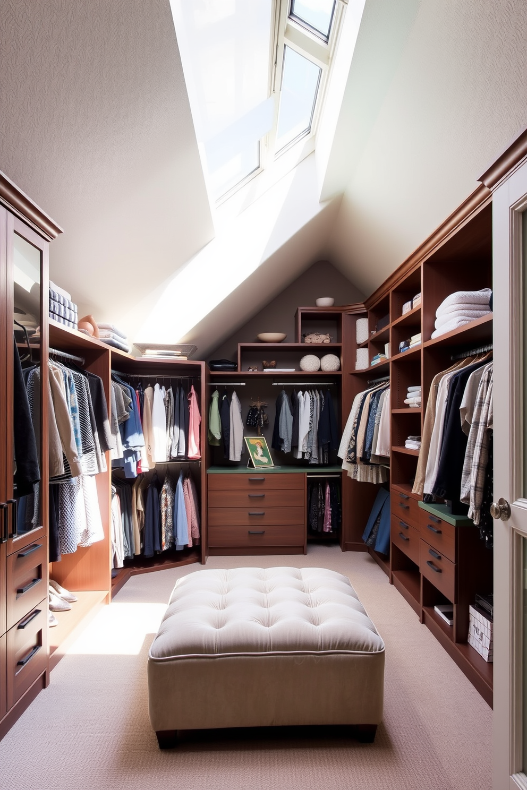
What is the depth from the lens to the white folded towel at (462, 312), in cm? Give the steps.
Edges: (434, 322), (489, 307)
Physical span parallel to the image plane ≈ 29.8 cm
Span in the image = sqrt((489 - 434)^2 + (322 - 307)^2) = 57 px
Focal length ≈ 440 px
Depth = focal length * physical span / span in the image = 440 * 29.8 / 57 = 230.0 cm
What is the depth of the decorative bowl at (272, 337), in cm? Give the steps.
Edges: (257, 337), (286, 337)
Physical span parallel to the image plane ≈ 29.0 cm
Span in the image = 286 - 257 = 29 px
Depth = focal length * physical span / span in the image = 440 * 29.0 / 29 = 440.0 cm
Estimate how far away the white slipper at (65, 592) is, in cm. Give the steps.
Edges: (49, 581), (76, 601)
Physical span parallel to the image plane ≈ 21.7 cm
Span in the image = sqrt((76 - 49)^2 + (601 - 581)^2) = 34 px
Depth = focal length * physical span / span in the image = 440 * 21.7 / 34 = 280.8 cm
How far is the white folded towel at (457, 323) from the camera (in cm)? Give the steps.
Edges: (431, 338), (490, 311)
Physical span parallel to the image plane ≈ 34.8 cm
Span in the image = sqrt((490 - 431)^2 + (338 - 311)^2) = 65 px
Depth = focal length * physical span / span in the image = 440 * 34.8 / 65 = 235.6 cm
